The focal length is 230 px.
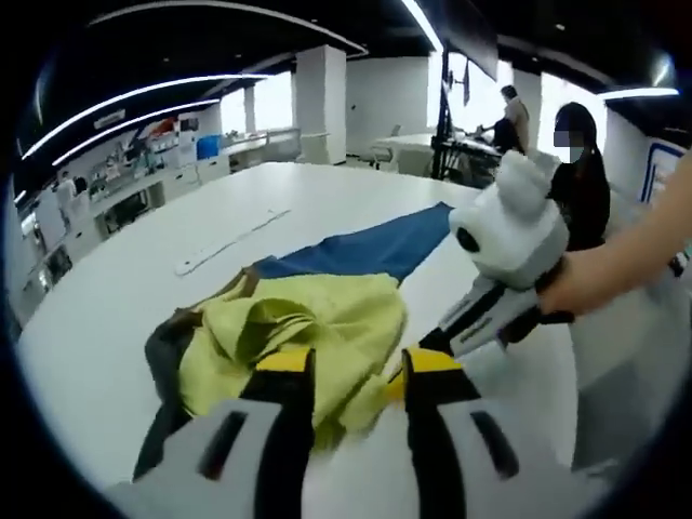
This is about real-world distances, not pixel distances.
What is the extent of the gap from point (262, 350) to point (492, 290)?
0.194 m

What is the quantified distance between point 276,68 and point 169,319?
6079 mm

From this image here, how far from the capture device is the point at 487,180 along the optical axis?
169.9cm

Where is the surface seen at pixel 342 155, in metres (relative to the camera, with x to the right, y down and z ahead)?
(-0.289, -2.065, 4.444)

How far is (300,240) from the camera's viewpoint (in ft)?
1.297

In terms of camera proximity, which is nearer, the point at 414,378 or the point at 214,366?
the point at 414,378

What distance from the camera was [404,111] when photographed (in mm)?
4047

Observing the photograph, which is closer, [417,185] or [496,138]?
[417,185]

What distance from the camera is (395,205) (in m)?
0.524

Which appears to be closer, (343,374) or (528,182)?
(528,182)

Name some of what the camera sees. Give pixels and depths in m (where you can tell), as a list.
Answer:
- white table (140, 281)
- blue fabric sheet (369, 250): 0.364 m
- crumpled yellow-green cloth garment (308, 341): 0.190 m

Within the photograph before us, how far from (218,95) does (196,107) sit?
87.9 centimetres

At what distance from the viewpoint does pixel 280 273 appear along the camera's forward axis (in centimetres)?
31.1

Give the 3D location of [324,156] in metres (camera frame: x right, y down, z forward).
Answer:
(-0.554, -1.742, 3.774)

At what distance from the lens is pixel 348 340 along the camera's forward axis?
0.209 metres

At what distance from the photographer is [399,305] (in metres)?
0.253

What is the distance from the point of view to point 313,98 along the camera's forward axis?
355.7 cm

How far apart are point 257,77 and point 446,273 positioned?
6486 mm
